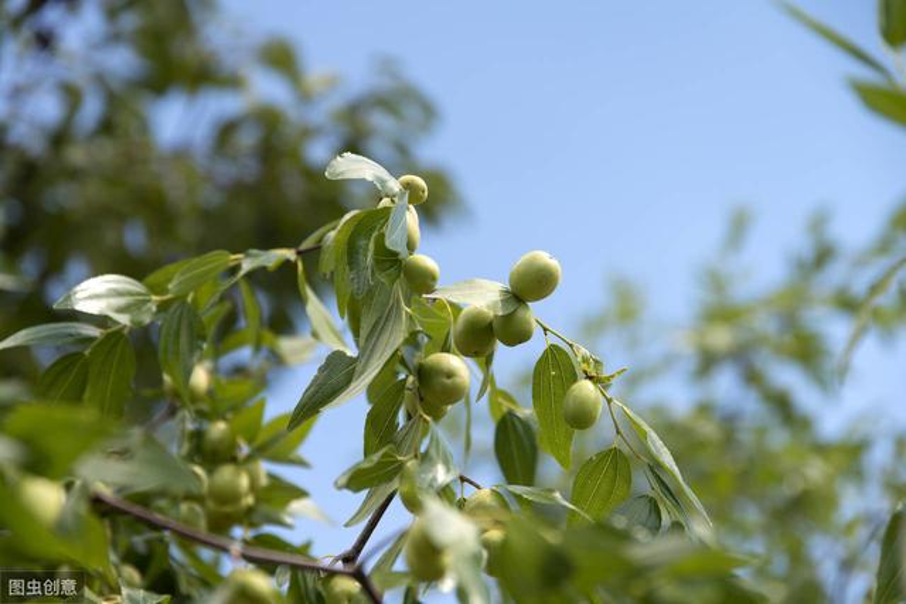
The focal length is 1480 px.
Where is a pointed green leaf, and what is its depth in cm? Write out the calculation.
Location: (552, 402)
Endpoints: (551, 344), (564, 467)
Span in the image = sqrt((564 - 551)^2 + (467 - 344)^2) = 124 px
True span ≈ 5.4 cm
Depth = focal length * true span / span in the image = 1480 * 5.4 / 124 = 64.5 cm
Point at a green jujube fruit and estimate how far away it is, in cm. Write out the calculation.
Location: (443, 379)
Endpoints: (439, 403), (448, 352)
Span in the image = sqrt((448 - 439)^2 + (403 - 352)^2) = 52 px
True span ≈ 2.1 cm
Depth = focal length * true span / span in the image = 1480 * 2.1 / 52 = 59.8 cm
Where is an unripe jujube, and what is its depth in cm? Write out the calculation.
Location: (423, 555)
Endpoints: (412, 524), (433, 580)
Span in the image = sqrt((433 - 412)^2 + (580 - 524)^2) = 60 px
True span ≈ 2.1 cm
Depth = focal length * true span / span in the image = 1480 * 2.1 / 60 = 51.8 cm
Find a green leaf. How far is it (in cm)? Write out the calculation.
Location: (670, 471)
Endpoints: (617, 401), (711, 539)
Span in the image = sqrt((711 - 617)^2 + (539 - 401)^2) = 167 px
True span ≈ 6.6 cm
Depth = focal length * true span / span in the image = 1480 * 6.6 / 167 = 58.5 cm
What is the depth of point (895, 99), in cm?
52.0
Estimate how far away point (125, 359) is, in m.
0.671
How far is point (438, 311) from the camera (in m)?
0.608
